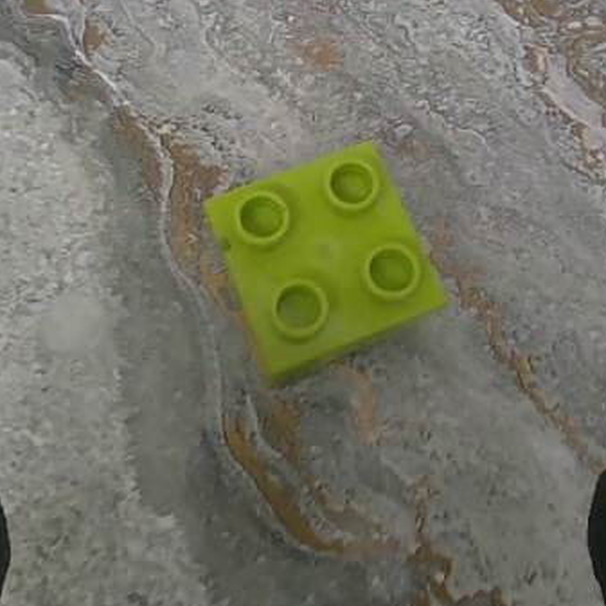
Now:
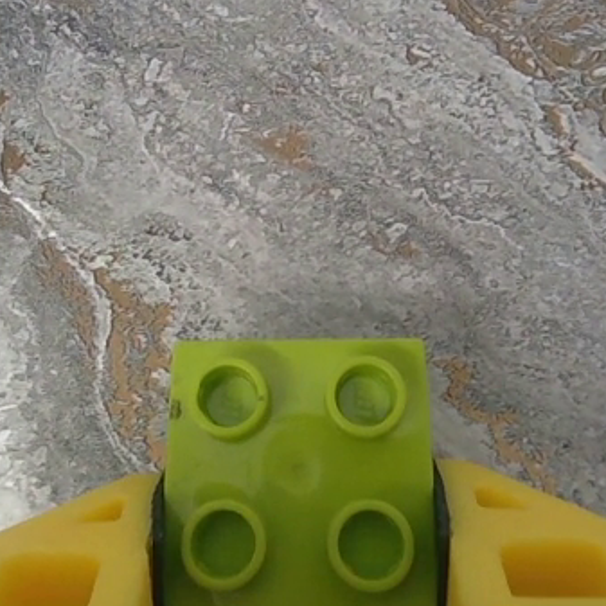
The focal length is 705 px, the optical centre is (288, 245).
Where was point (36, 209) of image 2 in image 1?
[113, 81]
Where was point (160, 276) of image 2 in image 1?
[214, 145]
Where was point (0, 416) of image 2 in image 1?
[82, 240]
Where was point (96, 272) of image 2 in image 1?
[162, 136]
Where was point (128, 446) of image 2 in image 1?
[184, 271]
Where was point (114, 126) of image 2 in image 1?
[180, 20]
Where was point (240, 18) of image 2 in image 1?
out of view
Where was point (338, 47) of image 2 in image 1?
out of view
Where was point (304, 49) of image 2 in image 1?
out of view
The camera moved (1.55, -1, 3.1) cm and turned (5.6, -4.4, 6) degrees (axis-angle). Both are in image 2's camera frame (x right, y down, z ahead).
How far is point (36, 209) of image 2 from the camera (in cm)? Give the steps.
Same point in image 1: (113, 81)
Lens distortion: small
Without the rotation = (113, 81) rotated by (-5.6, 4.4, -6) degrees = (160, 170)
Disparity in x = 160 - 36 = 124 px
Pixels from centre = 160 - 288 = -128 px
Depth = (focal length * move right - pixels from centre * move ahead) / disparity = (705 * 1.55 - (-128) * 3.1) / 124 = (1092.75 - (-396.8)) / 124 = 1489.55 / 124 = 12.0 cm
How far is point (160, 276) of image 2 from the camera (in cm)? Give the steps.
Same point in image 1: (214, 145)
Lens distortion: small
Without the rotation = (214, 145) rotated by (-5.6, 4.4, -6) degrees = (262, 220)
Disparity in x = 262 - 160 = 102 px
Pixels from centre = 262 - 288 = -26 px
Depth = (focal length * move right - pixels from centre * move ahead) / disparity = (705 * 1.55 - (-26) * 3.1) / 102 = (1092.75 - (-80.6)) / 102 = 1173.35 / 102 = 11.5 cm
